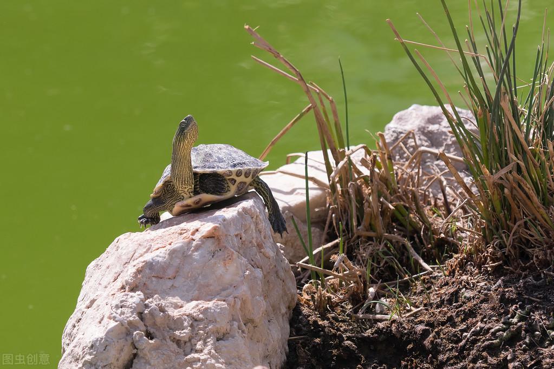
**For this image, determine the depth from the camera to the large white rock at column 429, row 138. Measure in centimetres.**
Looks like 167.4 cm.

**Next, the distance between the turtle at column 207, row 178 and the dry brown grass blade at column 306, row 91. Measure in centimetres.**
Around 24.6 cm.

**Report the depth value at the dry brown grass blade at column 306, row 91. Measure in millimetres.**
The camera is 1395 mm from the dry brown grass blade at column 306, row 91.

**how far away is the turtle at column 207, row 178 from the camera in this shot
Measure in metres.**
Depth: 1.242 m.

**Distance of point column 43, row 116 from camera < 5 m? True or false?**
true

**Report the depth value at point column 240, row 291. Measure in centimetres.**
Estimated at 113.9 cm.

